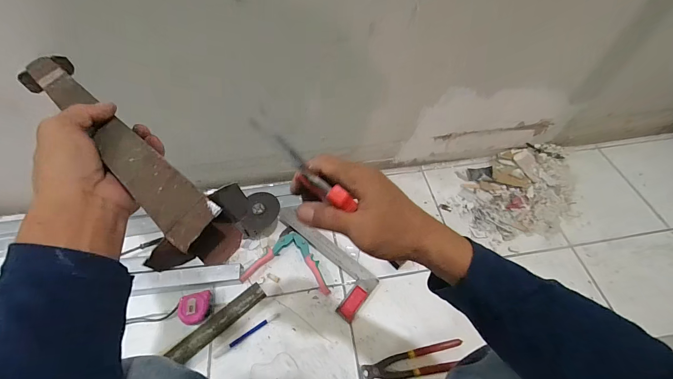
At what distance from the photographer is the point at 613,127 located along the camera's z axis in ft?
3.105

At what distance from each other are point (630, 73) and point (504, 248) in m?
0.569

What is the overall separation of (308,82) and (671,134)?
1.316 metres

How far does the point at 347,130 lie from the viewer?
75.6 cm

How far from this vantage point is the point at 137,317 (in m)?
0.648

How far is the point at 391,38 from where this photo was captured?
0.650 m

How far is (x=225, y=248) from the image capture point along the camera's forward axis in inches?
8.17

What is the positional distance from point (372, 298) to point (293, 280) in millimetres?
193

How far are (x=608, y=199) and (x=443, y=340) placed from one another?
0.658m

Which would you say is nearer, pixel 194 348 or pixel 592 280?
pixel 194 348

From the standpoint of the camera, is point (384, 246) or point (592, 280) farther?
point (592, 280)

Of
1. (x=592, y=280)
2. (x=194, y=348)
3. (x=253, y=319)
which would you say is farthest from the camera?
(x=592, y=280)

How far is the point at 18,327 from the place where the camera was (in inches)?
7.68

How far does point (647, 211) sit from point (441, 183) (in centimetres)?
55.6

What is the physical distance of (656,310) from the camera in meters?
0.723

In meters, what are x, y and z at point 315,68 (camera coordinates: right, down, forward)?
(-0.047, -0.274, 0.673)

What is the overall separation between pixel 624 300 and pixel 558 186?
32.2cm

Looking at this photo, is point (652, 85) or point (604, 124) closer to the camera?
point (652, 85)

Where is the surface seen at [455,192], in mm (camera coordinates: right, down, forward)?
(353, 10, 885)

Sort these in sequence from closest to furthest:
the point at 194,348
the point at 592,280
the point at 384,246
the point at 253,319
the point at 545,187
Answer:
1. the point at 384,246
2. the point at 194,348
3. the point at 253,319
4. the point at 592,280
5. the point at 545,187

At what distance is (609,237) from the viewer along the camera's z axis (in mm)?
779

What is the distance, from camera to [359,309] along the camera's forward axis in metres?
0.684

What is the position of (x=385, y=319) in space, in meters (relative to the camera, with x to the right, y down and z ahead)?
(0.110, 0.292, 0.672)
